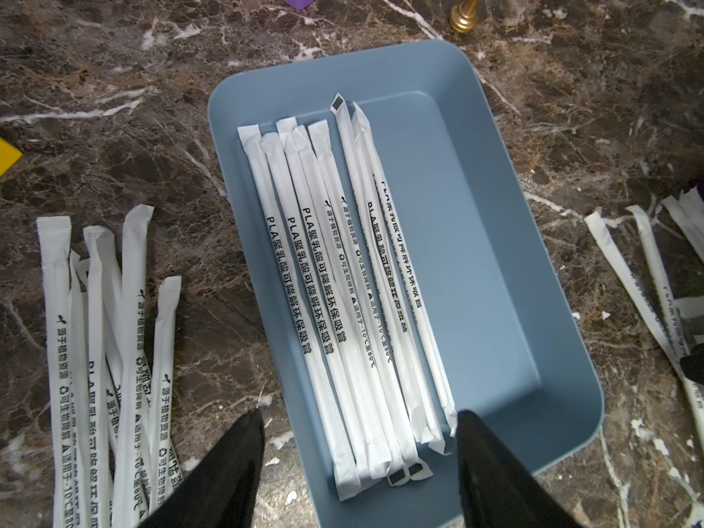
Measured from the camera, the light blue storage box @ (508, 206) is 213 mm away.
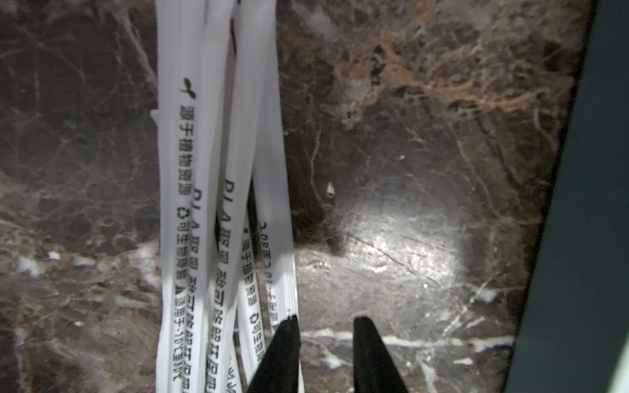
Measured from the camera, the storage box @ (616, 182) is 83 mm away.
